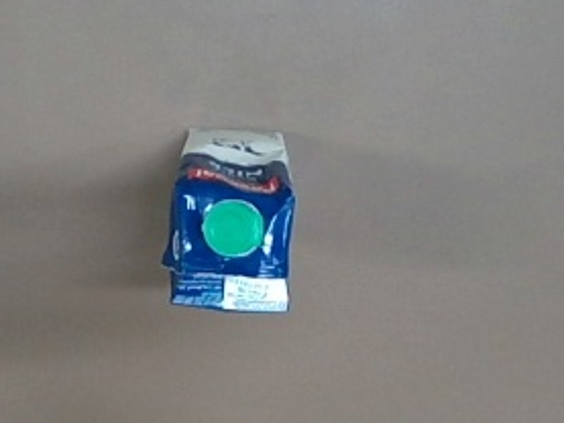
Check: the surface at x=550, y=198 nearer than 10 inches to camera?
nope
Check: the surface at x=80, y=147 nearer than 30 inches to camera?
yep
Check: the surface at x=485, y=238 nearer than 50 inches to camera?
yep
